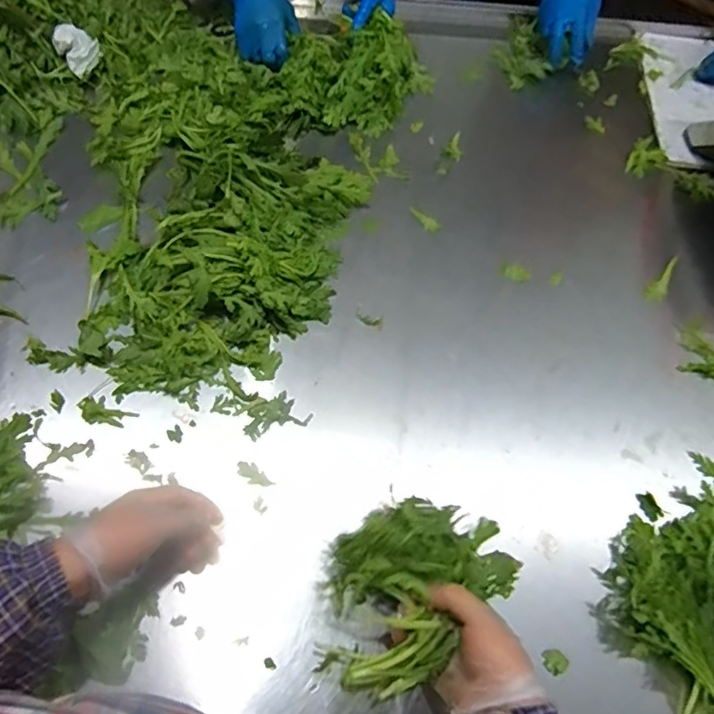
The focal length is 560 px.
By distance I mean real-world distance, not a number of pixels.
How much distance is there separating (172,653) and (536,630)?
0.333 meters

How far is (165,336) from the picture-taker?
0.599 meters

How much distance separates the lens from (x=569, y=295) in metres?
0.724

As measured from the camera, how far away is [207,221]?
0.640 m

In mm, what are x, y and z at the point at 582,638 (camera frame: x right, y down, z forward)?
(206, 264, 568)

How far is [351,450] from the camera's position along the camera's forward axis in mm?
599

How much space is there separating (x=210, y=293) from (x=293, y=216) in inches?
6.24

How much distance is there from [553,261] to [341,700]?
550mm

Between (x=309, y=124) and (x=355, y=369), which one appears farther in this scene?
(x=309, y=124)

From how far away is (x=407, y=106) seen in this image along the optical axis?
841mm

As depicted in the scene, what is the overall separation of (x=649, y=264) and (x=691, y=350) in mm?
122

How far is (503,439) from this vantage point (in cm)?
63.1

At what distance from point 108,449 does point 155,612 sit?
0.168m

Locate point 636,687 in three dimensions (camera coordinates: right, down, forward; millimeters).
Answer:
(249, 302, 561)

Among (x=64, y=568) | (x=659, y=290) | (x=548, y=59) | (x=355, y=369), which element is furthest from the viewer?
(x=548, y=59)

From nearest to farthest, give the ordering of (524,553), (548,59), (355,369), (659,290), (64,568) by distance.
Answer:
(64,568) → (524,553) → (355,369) → (659,290) → (548,59)

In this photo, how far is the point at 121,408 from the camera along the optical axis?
57.5cm

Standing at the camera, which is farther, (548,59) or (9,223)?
(548,59)

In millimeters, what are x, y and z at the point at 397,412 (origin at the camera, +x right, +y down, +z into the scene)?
(40, 60, 629)

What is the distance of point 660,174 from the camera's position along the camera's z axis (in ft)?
2.817

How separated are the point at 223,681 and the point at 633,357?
1.825ft

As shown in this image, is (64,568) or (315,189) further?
(315,189)

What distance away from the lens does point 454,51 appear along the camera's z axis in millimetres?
901
